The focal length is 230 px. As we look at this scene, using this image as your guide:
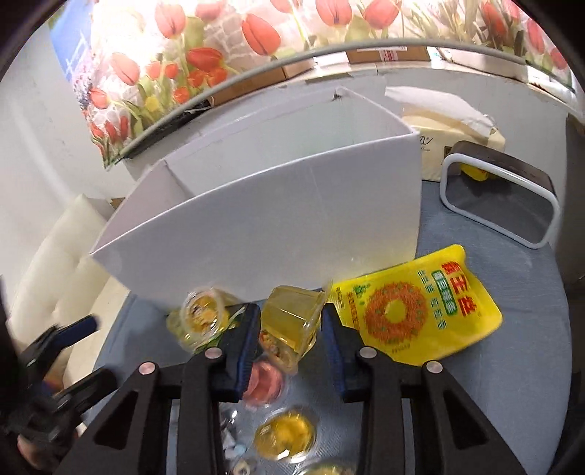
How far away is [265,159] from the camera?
0.304 m

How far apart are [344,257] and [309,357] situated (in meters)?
0.081

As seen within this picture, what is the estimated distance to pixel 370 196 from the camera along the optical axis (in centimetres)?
12.5

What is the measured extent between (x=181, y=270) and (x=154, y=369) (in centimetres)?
12.3

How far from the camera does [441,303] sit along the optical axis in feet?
0.420

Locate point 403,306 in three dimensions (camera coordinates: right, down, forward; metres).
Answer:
(0.082, 0.039, 0.142)

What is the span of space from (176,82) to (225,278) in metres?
0.488

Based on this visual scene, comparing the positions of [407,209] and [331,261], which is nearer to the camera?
[407,209]

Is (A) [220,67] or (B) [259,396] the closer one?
(B) [259,396]

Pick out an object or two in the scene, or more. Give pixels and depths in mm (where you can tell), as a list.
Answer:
- pink jelly cup (263, 382): 135 mm
- white-rimmed bin (504, 197)
- yellow snack pouch (406, 311): 139 mm

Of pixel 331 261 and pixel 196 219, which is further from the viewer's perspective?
pixel 331 261

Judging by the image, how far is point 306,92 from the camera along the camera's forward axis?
35.4 centimetres

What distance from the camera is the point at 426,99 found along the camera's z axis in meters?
0.164

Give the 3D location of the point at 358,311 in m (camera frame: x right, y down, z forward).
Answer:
(0.053, 0.045, 0.161)

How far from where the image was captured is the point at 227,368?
70 millimetres

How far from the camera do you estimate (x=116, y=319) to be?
0.269m

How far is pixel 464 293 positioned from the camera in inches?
4.77

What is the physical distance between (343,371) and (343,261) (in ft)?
0.357
